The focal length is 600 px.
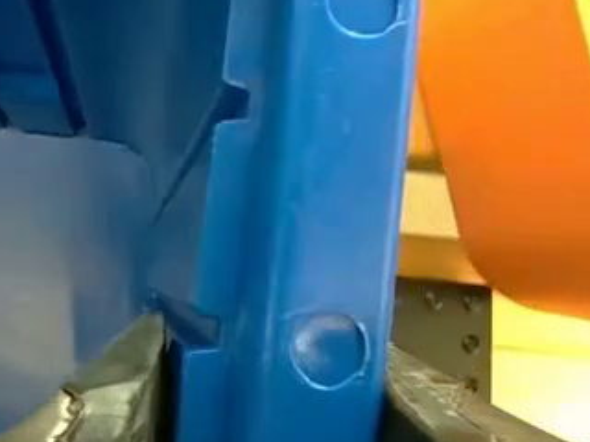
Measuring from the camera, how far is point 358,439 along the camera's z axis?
0.076 m

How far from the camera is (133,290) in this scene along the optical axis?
0.737 ft

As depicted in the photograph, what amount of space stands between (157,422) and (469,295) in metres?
0.261

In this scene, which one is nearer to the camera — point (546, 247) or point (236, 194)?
point (236, 194)

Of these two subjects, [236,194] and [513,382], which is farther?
[513,382]

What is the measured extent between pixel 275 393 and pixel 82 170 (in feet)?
0.604

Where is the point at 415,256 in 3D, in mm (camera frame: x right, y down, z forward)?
(58, 18, 314)

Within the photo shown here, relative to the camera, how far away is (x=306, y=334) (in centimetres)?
7.6

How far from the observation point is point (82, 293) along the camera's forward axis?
227mm

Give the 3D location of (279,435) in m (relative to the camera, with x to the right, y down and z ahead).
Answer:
(-0.002, 0.026, 0.074)

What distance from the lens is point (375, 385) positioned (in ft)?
0.253

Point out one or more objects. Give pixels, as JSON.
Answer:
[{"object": "orange-red tray", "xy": [563, 105]}]

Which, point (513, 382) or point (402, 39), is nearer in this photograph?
point (402, 39)

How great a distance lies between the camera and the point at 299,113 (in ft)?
0.253

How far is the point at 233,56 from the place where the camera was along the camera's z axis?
8.1 centimetres

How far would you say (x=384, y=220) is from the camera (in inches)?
3.09

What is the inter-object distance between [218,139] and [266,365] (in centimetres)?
3.1

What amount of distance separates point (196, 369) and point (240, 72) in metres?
0.040
